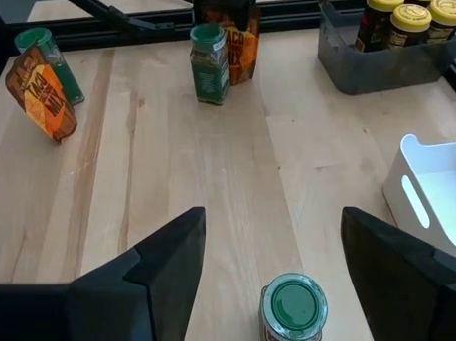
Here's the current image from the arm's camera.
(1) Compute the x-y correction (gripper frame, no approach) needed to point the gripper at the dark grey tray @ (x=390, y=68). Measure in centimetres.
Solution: right by 19.9 cm; up by 2.2 cm
